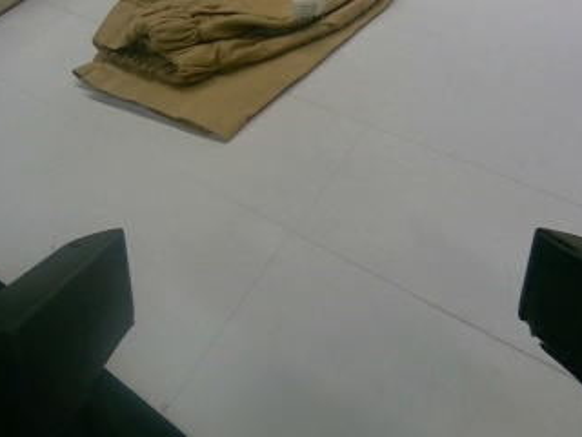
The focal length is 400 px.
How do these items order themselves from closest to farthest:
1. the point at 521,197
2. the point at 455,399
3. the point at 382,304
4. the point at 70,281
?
1. the point at 70,281
2. the point at 455,399
3. the point at 382,304
4. the point at 521,197

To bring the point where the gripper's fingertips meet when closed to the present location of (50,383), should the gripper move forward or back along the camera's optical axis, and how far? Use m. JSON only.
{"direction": "back", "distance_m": 0.048}

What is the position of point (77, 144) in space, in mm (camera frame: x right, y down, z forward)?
(-146, -50, 267)

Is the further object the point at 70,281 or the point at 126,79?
the point at 126,79

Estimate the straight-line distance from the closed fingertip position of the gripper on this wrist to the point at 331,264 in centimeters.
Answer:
9.5

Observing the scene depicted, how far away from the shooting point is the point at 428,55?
0.287m

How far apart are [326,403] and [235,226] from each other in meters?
0.102

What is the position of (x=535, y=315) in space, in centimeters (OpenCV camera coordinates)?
(5.3, 2.1, 8.5)

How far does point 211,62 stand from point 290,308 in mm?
177

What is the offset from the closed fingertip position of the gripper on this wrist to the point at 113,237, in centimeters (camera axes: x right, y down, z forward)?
(-4.6, -0.4, -2.8)

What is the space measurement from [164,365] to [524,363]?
16.3 centimetres

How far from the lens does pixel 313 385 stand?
0.574ft

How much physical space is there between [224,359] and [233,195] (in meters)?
0.094

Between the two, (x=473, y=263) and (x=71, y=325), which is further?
(x=473, y=263)

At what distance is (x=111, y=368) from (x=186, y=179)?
113 mm

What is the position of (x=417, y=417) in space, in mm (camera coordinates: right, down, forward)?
(53, 83, 165)

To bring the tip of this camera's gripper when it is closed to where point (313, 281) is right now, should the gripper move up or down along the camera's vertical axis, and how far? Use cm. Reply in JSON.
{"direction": "down", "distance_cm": 2.3}

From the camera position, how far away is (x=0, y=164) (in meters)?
0.263

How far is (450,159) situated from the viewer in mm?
236

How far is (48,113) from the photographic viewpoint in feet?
0.938

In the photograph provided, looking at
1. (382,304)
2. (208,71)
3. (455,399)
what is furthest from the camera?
(208,71)

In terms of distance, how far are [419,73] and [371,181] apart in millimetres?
102

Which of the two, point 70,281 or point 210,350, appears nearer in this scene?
point 70,281

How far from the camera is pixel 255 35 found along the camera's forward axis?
279 mm

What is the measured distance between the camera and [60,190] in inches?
9.73

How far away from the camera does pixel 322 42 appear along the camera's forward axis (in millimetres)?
295

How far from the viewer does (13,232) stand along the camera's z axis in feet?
0.764
